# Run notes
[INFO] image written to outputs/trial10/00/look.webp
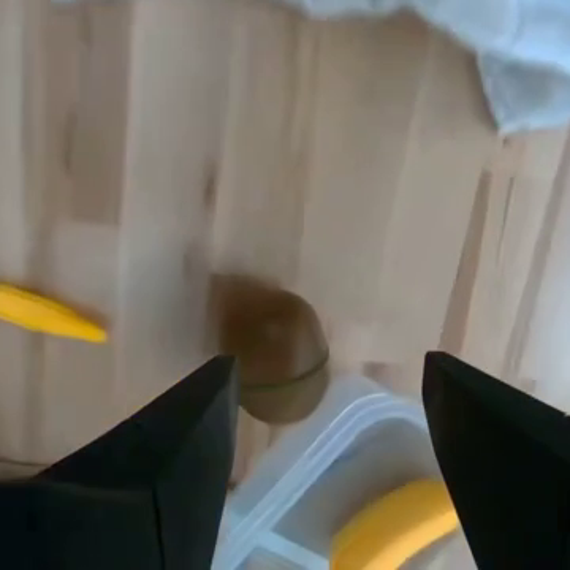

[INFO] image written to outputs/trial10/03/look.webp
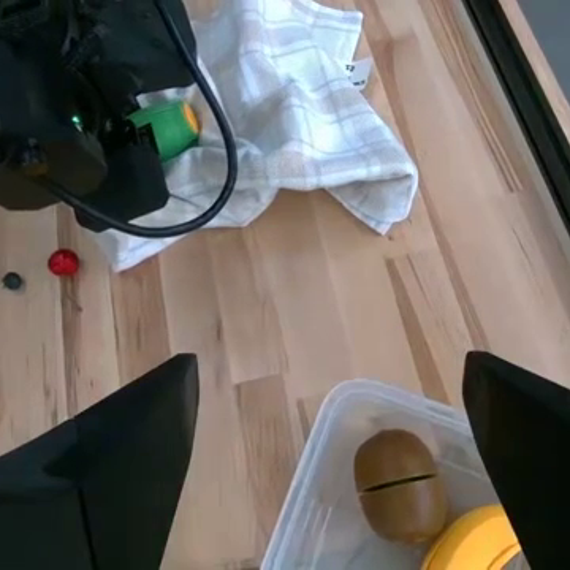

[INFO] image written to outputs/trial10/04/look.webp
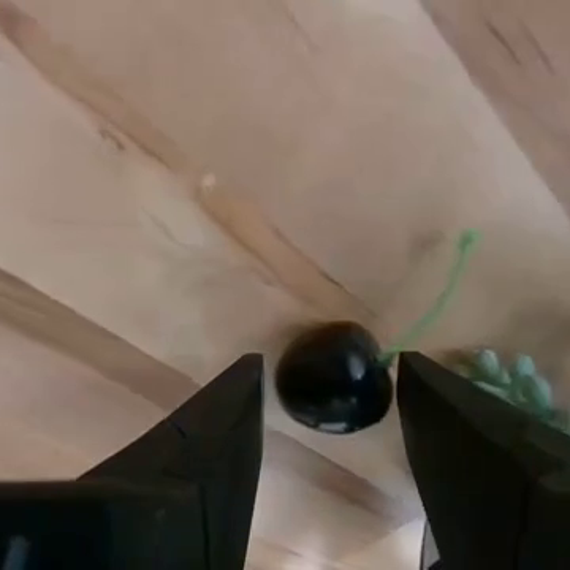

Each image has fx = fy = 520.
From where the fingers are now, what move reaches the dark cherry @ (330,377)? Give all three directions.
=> Left 0.1 centimetres, down 0.2 centimetres and forward 0.2 centimetres.
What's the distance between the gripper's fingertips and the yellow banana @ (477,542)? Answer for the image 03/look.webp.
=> 25.5 centimetres.
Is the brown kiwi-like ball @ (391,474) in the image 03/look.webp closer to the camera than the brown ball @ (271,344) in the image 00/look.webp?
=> No.
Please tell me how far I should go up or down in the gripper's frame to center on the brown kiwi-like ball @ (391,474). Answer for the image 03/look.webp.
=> Down 15.6 centimetres.
